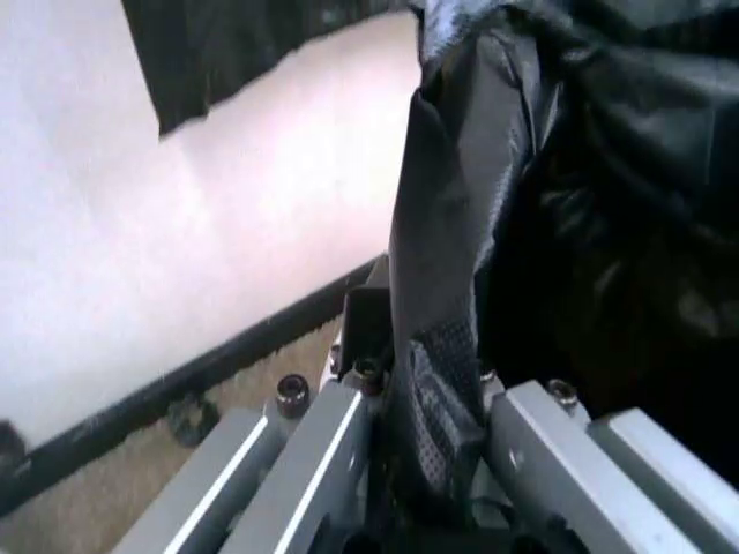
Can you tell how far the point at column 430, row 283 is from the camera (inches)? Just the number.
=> 3.6
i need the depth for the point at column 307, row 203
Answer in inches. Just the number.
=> 14.8
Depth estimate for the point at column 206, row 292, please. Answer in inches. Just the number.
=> 14.7
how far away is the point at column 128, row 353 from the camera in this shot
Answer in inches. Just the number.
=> 14.5
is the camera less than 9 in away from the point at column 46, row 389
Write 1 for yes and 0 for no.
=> 0
